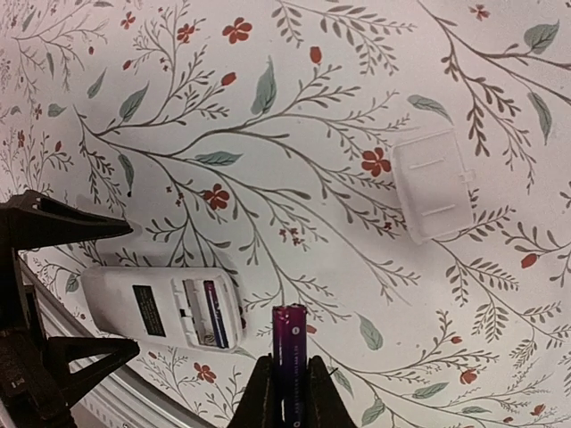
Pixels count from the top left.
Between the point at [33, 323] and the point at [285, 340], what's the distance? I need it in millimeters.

200 millimeters

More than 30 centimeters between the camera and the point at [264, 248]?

No

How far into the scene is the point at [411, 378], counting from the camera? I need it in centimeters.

15.6 centimeters

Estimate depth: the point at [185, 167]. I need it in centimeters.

17.0 centimeters

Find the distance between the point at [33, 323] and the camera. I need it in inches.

6.1 inches

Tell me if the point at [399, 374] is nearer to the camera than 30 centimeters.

Yes

